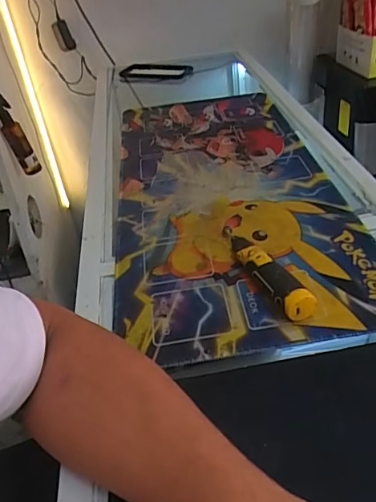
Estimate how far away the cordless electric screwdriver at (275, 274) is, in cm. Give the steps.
Edges: (223, 229), (311, 317)
Real size across the line of sight ≈ 13.3 cm
Size in the image = √((311 − 223)² + (317 − 229)²) = 124 px
Focal length ≈ 470 px
Depth = focal length × real size / size in the image = 470 × 13.3 / 124 = 50.4 cm
